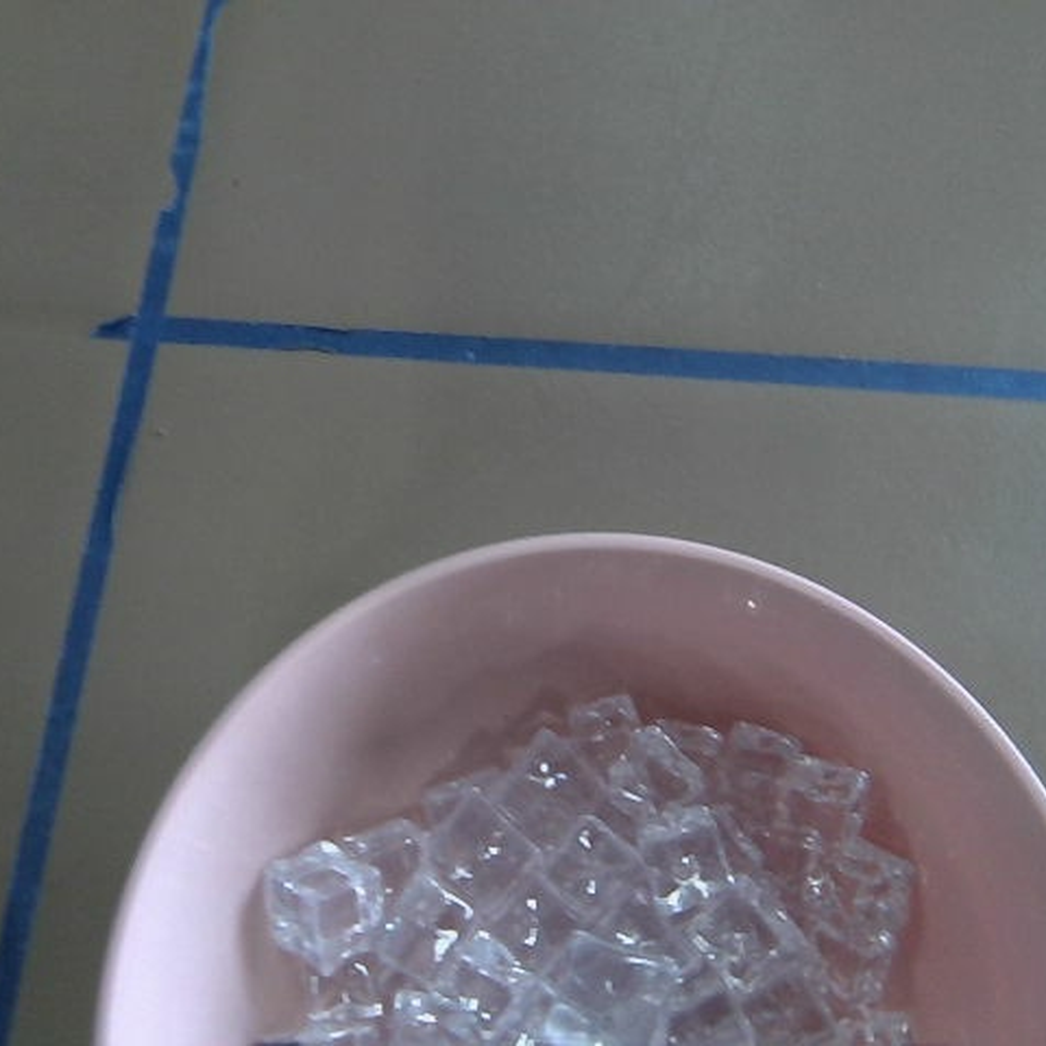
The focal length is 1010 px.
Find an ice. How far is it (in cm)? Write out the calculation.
Pixel: (321, 892)
Edge pixels: (266, 869), (371, 936)
Size in the image = sqrt((371 - 266)^2 + (936 - 869)^2) = 125 px
Actual size ≈ 3.2 cm
Depth = focal length * actual size / size in the image = 1010 * 3.2 / 125 = 25.9 cm
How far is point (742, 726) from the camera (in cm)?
27.1
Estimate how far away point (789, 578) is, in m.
0.215
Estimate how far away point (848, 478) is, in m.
0.316
